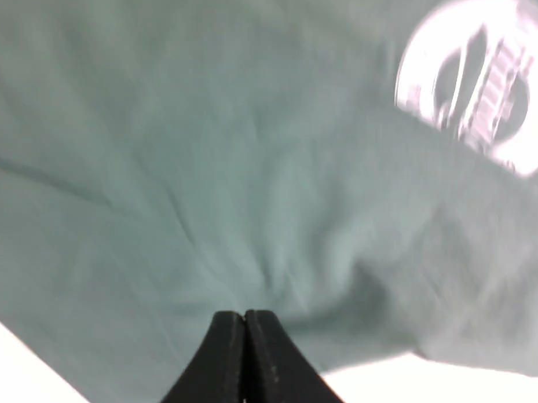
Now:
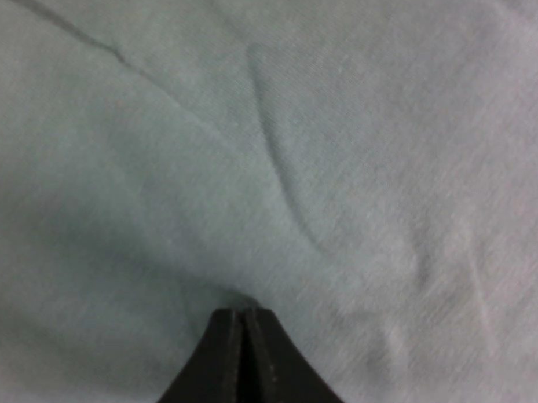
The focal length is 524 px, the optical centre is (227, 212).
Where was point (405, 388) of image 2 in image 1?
[286, 166]
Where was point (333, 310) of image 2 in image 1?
[253, 123]
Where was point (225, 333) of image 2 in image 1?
on the gripper
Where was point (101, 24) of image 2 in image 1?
out of view
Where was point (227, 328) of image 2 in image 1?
on the gripper
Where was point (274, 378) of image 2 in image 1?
on the gripper
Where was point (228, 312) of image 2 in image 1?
on the gripper
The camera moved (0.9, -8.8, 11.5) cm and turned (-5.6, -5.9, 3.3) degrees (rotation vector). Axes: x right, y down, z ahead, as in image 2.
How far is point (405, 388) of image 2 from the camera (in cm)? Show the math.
In image 1: (286, 166)
Lens distortion: small
Corrected for the turn = (286, 166) rotated by (5.6, 5.9, -3.3) degrees = (338, 107)
Parallax in y = 107 − 388 = -281 px
Pixels from centre = 107 − 212 = -105 px
Depth = (focal length × move down − pixels from centre × move ahead) ÷ parallax = (524 × (-8.8) − (-105) × 11.5) ÷ (-281) = (-4611.2 − (-1207.5)) ÷ (-281) = -3403.7 ÷ (-281) = 12.1 cm
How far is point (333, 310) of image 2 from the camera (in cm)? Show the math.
In image 1: (253, 123)
Lens distortion: small
Corrected for the turn = (253, 123) rotated by (5.6, 5.9, -3.3) degrees = (302, 65)
Parallax in y = 65 − 310 = -245 px
Pixels from centre = 65 − 212 = -147 px
Depth = (focal length × move down − pixels from centre × move ahead) ÷ parallax = (524 × (-8.8) − (-147) × 11.5) ÷ (-245) = (-4611.2 − (-1690.5)) ÷ (-245) = -2920.7 ÷ (-245) = 11.9 cm
